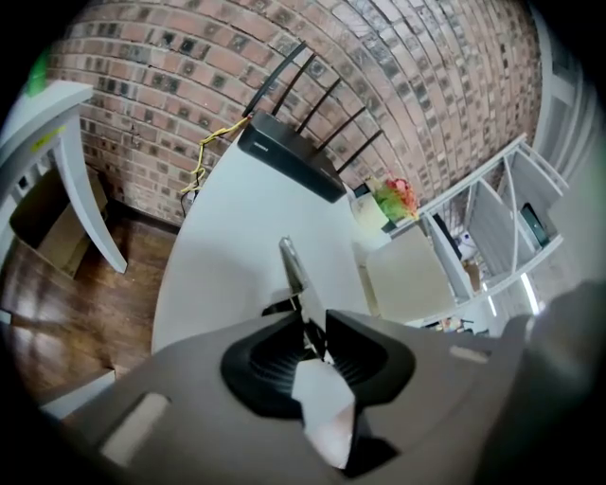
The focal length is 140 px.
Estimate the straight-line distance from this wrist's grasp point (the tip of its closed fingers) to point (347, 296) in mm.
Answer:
107

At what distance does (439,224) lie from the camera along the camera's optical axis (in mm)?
647

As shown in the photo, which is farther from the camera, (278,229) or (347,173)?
(347,173)

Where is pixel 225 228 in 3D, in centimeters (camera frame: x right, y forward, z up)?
(-7.6, 12.4, 1.2)

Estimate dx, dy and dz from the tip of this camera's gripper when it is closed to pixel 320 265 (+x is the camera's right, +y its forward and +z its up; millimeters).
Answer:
(10, 81, 21)

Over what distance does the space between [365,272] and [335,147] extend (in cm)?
42.2

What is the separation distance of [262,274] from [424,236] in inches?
9.02

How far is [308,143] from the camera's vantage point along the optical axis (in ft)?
1.065

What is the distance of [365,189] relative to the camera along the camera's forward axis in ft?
1.812

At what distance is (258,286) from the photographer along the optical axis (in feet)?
0.391

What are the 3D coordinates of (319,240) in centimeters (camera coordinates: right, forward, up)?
(2.0, 22.0, 0.2)

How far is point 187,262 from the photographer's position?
8.8cm

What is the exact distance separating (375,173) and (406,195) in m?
0.284

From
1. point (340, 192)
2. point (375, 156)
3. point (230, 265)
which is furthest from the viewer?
point (375, 156)

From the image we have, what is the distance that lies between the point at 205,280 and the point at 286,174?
220 mm

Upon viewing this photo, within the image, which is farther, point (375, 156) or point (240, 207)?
point (375, 156)

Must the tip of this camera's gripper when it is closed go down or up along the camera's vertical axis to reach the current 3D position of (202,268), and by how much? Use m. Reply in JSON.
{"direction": "up", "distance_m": 0.033}

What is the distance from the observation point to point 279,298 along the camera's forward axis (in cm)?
12.7

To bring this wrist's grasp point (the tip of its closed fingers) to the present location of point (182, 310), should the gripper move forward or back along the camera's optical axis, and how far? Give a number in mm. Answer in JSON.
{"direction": "back", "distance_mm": 38}

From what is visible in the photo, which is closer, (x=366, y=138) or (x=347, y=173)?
(x=366, y=138)

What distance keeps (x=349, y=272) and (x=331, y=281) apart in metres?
0.060

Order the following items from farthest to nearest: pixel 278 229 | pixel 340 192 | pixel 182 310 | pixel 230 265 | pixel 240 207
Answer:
pixel 340 192 → pixel 278 229 → pixel 240 207 → pixel 230 265 → pixel 182 310

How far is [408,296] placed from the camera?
18.1cm

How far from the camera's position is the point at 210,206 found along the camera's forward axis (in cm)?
12.2

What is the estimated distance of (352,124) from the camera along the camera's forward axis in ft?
1.226

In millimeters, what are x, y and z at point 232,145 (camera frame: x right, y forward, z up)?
(-118, 186, 153)

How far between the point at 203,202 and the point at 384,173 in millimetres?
659
